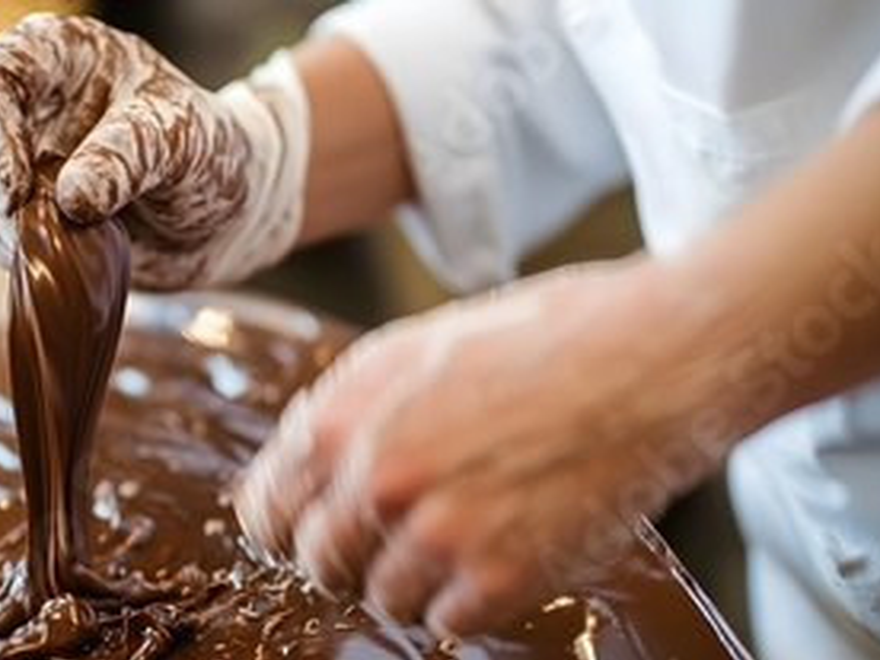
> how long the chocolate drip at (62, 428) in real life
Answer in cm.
17.8 centimetres
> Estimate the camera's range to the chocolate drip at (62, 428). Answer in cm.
95.3 centimetres
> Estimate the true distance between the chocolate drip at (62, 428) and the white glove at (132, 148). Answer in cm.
10.9 centimetres
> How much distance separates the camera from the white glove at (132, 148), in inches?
38.0 inches
